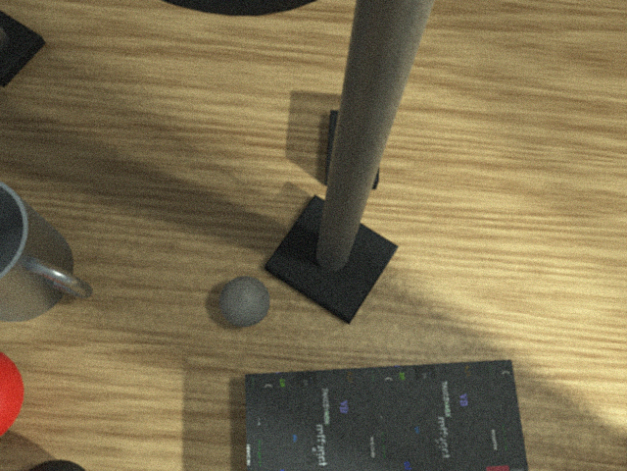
The real-world distance between point x=416, y=443 and the ball seen at x=244, y=301 is approximately 16.3 cm.
The real-world distance between the mug seen at x=35, y=247 and point x=482, y=363 is approximately 33.6 cm.
The real-world distance between point x=590, y=295 and point x=340, y=199 is approximately 28.0 cm.
The real-world distance between point x=253, y=448 and point x=465, y=390 is approximately 16.3 cm.
Measured from the camera, the ball seen at x=244, y=301 is 47.3 cm away.
The depth at point x=340, y=199 is 36.2 cm.
From where the picture was taken, point x=465, y=390 is about 47.1 cm away.
Of the mug seen at x=35, y=247 and point x=590, y=295, the one sitting further away is point x=590, y=295.
